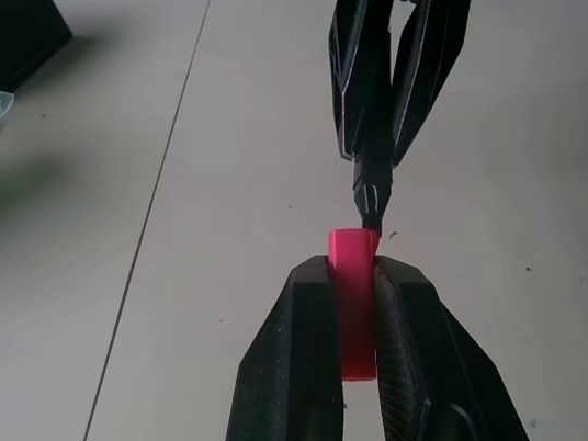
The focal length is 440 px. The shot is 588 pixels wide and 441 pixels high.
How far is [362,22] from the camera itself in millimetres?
114

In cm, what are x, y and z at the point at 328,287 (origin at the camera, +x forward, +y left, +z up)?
(7.6, -0.6, -1.2)

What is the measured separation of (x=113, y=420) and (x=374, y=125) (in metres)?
0.174

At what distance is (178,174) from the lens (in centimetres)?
29.4

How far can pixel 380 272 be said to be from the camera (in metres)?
0.086

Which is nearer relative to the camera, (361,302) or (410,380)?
(410,380)

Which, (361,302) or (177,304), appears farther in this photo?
(177,304)

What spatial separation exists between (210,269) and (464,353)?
190mm

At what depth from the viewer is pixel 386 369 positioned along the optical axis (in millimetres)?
77

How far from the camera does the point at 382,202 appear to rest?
0.116m

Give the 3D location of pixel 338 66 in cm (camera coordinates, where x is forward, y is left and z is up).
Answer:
(11.9, -1.2, 4.2)

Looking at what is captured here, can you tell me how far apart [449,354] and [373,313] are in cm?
2.6

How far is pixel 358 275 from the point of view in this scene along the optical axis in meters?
0.091

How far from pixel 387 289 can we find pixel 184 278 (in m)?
0.179

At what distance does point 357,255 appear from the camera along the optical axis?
0.306 feet

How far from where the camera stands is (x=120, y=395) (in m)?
0.202

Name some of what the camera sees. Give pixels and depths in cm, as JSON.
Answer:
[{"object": "cap", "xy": [352, 301], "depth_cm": 9.0}]
